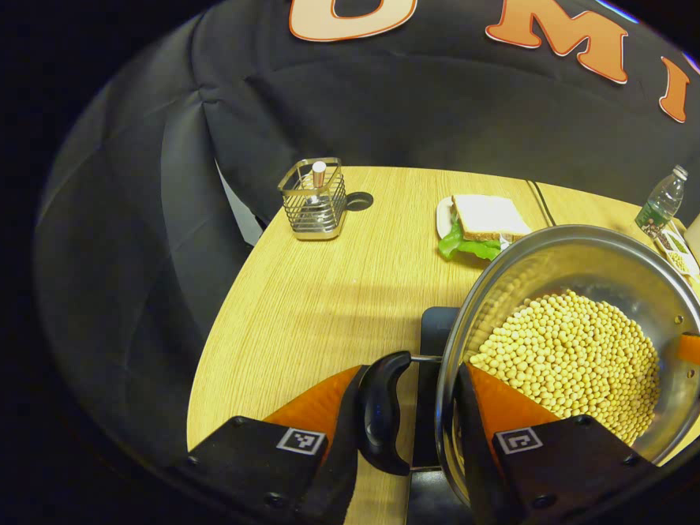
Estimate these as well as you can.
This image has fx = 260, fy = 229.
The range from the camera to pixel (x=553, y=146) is 15.0 in.
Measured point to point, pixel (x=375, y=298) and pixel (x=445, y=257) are 4.5 in apart.
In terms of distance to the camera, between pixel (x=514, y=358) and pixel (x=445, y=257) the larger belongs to pixel (x=445, y=257).
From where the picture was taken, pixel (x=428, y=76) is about 14.2 in away.
